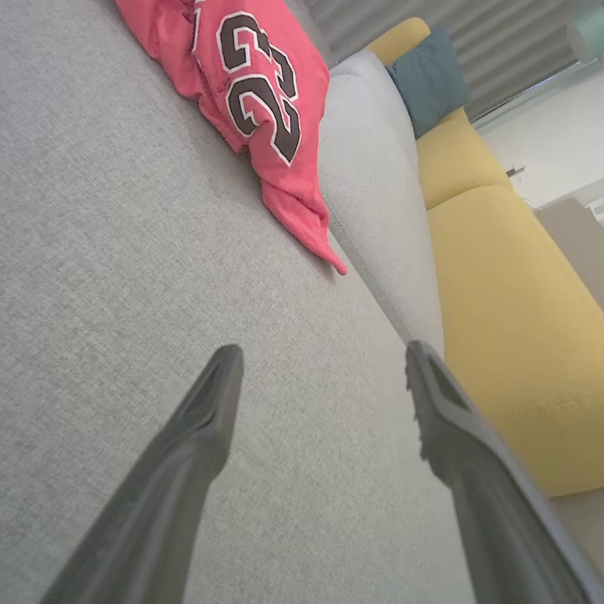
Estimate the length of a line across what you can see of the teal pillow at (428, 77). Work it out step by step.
Real size ≈ 43.3 cm
Edge pixels: (415, 46), (444, 115)
Apparent size = √((444 - 415)² + (115 - 46)²) = 75 px
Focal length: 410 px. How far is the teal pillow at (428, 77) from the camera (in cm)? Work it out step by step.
Depth = focal length × real size / apparent size = 410 × 43.3 / 75 = 236.7 cm
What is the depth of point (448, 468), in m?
0.078
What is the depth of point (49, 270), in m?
0.160
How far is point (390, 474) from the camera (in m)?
0.327
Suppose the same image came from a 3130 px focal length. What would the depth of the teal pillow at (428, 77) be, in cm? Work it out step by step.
Depth = focal length × real size / apparent size = 3130 × 43.3 / 75 = 1807.1 cm
